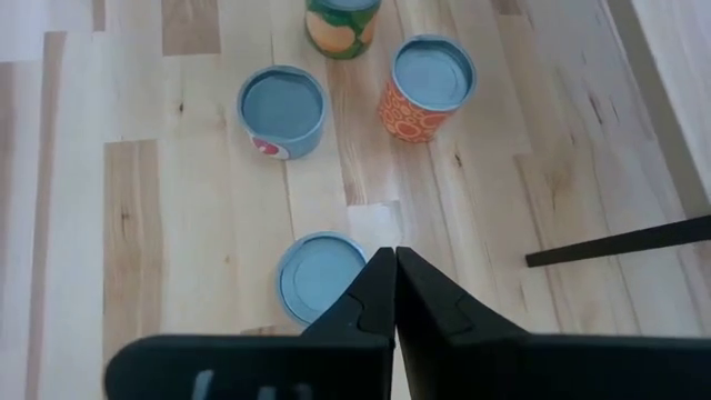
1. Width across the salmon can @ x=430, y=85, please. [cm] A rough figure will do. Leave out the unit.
6
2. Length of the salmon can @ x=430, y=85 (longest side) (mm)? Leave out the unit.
84
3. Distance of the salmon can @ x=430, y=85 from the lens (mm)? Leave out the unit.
268
